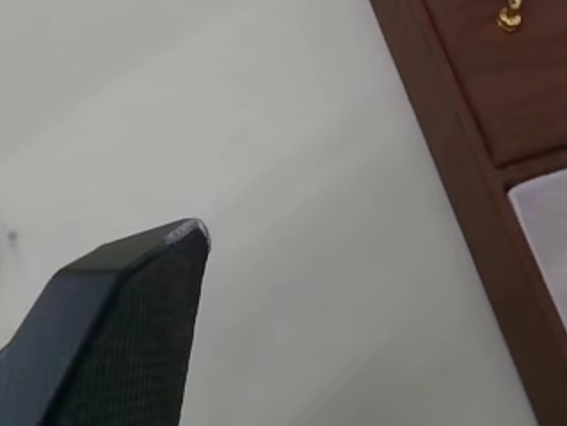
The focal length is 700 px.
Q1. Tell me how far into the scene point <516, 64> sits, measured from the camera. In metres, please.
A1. Roughly 0.138 m.

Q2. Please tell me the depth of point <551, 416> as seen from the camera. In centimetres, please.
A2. Roughly 12.6 cm.

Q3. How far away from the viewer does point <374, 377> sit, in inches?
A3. Roughly 5.5 in.

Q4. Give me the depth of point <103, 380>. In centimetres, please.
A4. Roughly 7.0 cm.

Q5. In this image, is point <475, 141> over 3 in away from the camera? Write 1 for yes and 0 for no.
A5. 1

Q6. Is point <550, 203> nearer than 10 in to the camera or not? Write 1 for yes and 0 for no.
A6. 1

